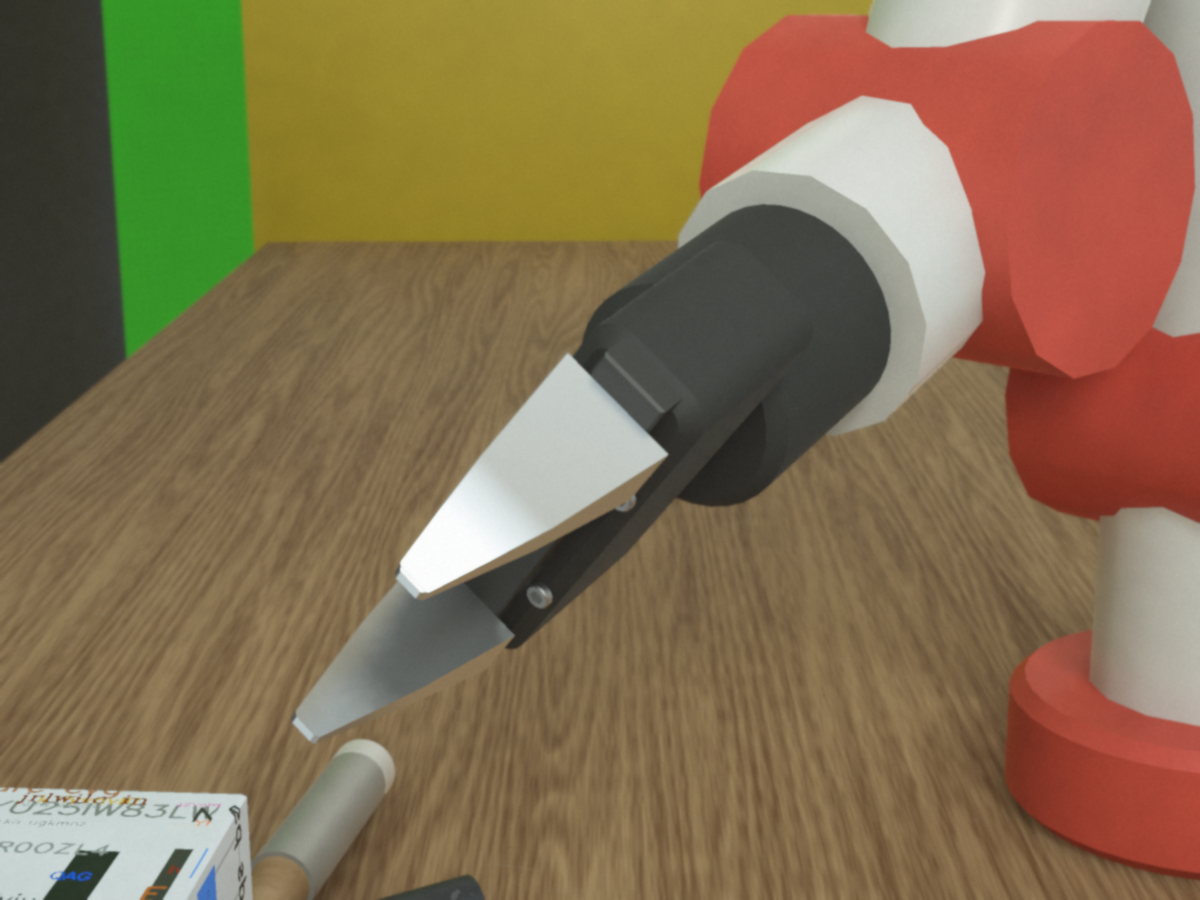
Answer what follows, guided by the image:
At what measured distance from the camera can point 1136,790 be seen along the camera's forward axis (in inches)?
18.51

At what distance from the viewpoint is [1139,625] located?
48.5 centimetres

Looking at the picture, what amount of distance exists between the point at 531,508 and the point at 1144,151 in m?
0.20

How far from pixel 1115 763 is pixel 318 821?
20.3 cm

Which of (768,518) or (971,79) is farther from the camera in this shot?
(768,518)

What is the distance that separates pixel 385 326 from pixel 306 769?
0.68 metres

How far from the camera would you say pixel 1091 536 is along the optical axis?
2.478 feet

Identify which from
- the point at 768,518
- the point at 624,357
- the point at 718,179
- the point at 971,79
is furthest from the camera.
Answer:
the point at 768,518

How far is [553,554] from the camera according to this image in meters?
0.33

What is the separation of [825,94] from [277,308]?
0.89m

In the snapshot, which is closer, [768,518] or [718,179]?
[718,179]

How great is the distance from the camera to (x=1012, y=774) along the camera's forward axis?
511 millimetres

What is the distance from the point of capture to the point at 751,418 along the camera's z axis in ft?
1.13

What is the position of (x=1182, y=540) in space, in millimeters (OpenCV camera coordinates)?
(148, 23, 472)

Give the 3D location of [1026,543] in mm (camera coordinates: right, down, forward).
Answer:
(171, 38, 747)

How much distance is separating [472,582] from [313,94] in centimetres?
125.4

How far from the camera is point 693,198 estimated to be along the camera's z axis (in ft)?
5.10

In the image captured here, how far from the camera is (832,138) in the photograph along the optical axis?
0.39m

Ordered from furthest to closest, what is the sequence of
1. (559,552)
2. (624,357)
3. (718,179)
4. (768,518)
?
1. (768,518)
2. (718,179)
3. (559,552)
4. (624,357)

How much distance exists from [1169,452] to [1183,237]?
58 millimetres

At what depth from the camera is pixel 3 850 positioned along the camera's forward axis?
318 mm

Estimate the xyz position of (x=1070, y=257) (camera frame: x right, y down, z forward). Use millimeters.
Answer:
(101, -41, 398)

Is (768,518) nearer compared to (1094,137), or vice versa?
(1094,137)
